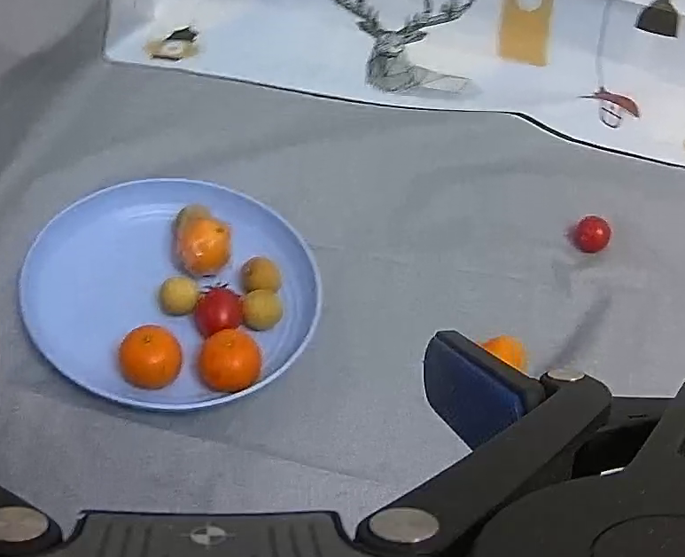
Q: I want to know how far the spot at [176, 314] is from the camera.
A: about 41.8 cm
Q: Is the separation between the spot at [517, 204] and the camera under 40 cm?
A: no
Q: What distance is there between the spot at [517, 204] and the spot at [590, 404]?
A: about 48.7 cm
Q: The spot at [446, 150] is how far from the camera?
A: about 58.6 cm
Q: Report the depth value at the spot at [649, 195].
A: about 59.0 cm
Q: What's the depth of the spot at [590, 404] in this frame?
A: about 9.0 cm
